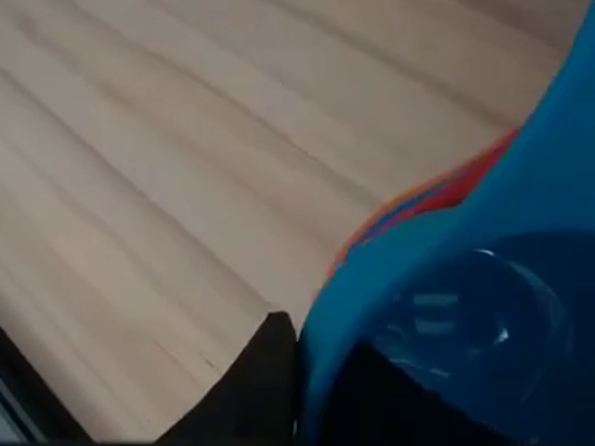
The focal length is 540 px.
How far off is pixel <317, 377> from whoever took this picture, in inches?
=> It's roughly 3.1 in from the lens.
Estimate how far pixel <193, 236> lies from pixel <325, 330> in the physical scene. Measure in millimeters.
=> roughly 139 mm
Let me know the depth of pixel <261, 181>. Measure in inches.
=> 7.8 in, roughly.
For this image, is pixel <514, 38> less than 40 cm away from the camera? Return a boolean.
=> true
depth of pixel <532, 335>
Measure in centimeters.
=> Somewhere near 12.5 cm.
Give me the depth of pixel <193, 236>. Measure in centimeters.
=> Its depth is about 21.7 cm.
